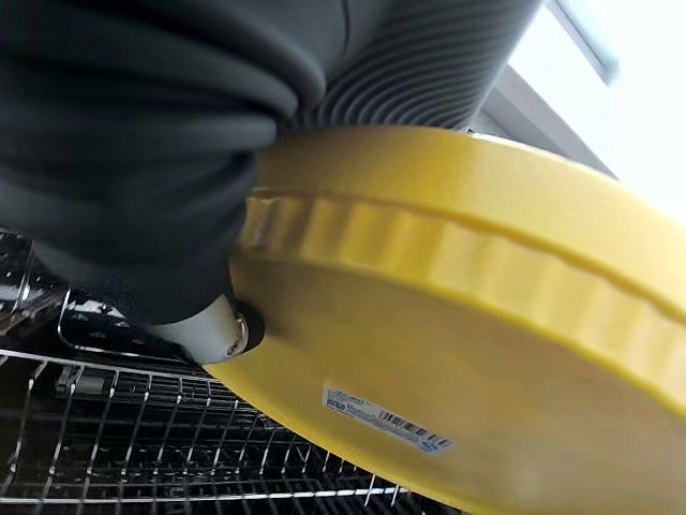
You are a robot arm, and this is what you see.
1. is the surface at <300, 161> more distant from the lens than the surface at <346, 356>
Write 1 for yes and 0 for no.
0
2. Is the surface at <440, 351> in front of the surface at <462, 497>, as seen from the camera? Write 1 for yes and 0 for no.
1
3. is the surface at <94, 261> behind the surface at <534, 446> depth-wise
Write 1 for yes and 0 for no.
0
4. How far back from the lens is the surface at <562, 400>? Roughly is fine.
~9 cm
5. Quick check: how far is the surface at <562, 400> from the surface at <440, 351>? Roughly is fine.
~3 cm
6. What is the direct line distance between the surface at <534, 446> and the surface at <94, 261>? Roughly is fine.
~15 cm
